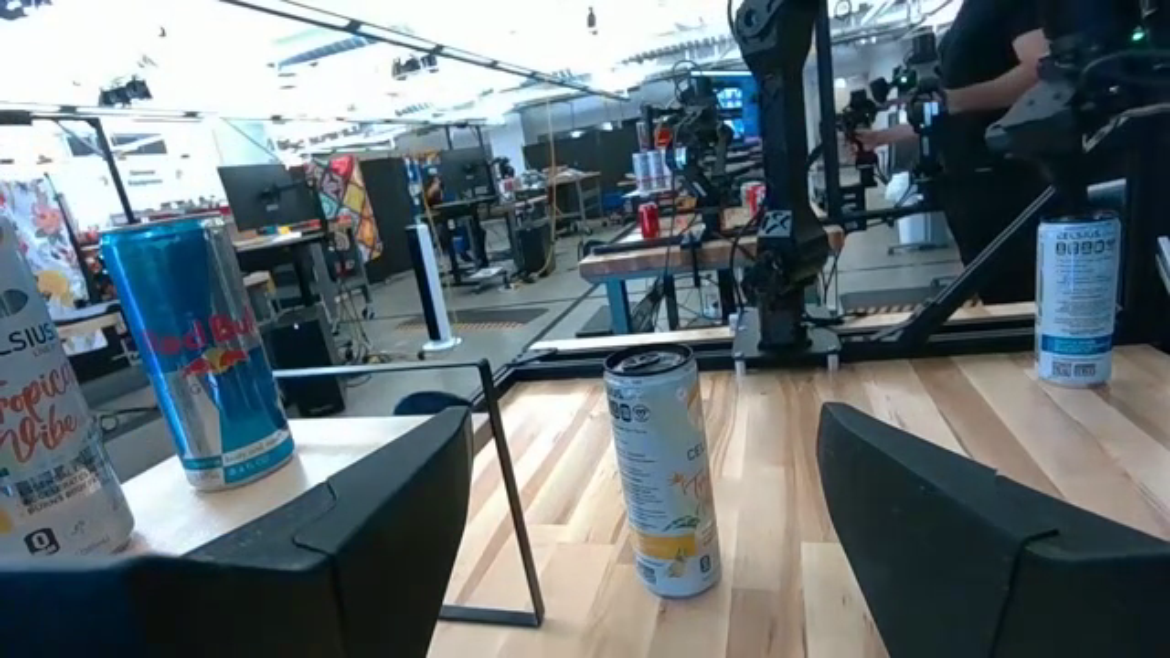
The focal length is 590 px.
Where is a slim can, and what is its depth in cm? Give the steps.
Position in the image: (1079, 245)
Edges: (1075, 386), (1079, 216)
Size in the image = √((1079 − 1075)² + (386 − 216)²) = 170 px
Real size ≈ 16.2 cm
Distance = focal length × real size ÷ size in the image = 590 × 16.2 ÷ 170 = 56.2 cm
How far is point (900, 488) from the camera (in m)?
0.080
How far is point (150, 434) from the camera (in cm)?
328.4
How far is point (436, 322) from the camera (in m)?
4.520
